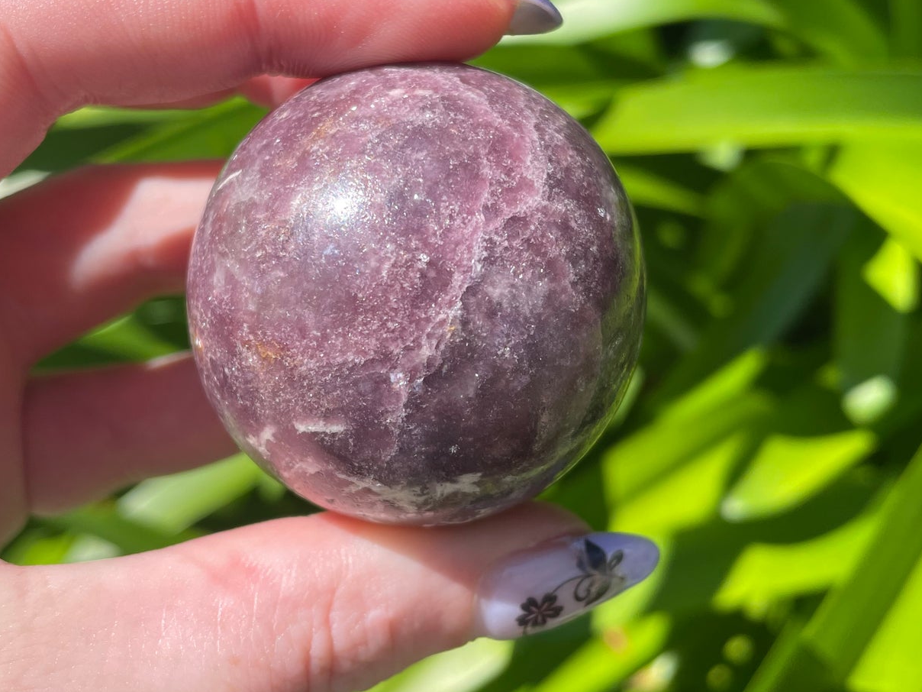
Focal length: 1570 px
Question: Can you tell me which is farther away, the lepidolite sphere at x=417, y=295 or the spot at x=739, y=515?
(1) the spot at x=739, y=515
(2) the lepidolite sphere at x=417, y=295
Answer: 1

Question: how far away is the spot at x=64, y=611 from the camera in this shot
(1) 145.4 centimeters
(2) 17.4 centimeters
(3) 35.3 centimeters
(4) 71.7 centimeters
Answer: 2

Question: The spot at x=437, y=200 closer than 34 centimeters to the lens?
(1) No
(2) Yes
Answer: 2

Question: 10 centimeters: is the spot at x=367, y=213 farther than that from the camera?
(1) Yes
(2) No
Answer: 1

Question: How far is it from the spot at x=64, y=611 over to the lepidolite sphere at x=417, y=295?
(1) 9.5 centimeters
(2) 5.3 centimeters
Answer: 2

